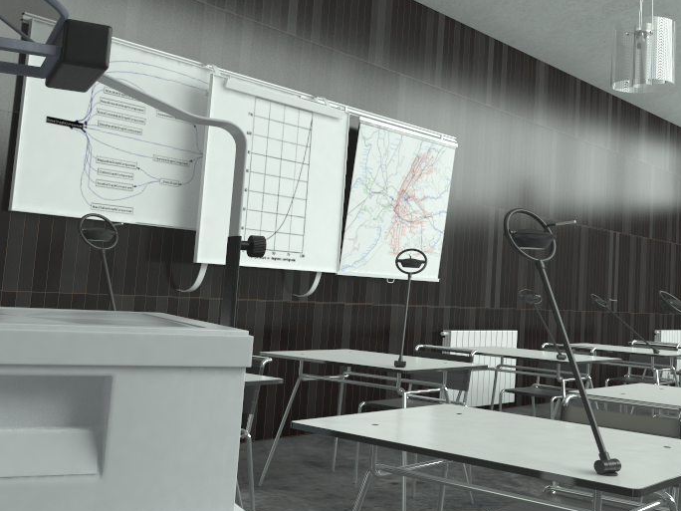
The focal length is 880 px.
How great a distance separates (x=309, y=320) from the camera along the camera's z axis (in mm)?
5954

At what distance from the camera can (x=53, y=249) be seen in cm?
451

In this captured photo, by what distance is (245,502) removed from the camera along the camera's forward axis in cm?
410

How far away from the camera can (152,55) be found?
193 inches

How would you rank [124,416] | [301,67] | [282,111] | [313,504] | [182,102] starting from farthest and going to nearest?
1. [301,67]
2. [282,111]
3. [182,102]
4. [313,504]
5. [124,416]

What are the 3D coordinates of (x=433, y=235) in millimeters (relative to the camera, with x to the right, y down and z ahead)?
(723, -156, 6839)

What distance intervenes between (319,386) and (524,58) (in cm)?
387

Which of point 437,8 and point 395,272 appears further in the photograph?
point 437,8

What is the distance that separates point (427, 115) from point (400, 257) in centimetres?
121

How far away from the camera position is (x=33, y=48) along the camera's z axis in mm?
1266

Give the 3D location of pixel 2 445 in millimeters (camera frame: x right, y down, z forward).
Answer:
(-416, 233, 1112)

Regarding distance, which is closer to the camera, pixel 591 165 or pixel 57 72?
pixel 57 72

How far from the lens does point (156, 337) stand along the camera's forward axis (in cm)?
116

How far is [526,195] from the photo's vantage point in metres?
8.11

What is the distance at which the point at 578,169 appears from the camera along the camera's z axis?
8.91m

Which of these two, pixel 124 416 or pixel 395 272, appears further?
pixel 395 272

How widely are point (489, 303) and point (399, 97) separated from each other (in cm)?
207

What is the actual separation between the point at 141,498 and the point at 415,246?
5588mm

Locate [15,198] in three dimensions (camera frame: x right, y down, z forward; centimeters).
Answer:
(-158, -28, 431)

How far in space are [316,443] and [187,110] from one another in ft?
7.34

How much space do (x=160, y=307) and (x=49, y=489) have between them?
3.96m

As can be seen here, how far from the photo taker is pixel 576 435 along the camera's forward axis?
226 centimetres

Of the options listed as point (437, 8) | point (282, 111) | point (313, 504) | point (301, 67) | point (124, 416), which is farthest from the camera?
point (437, 8)
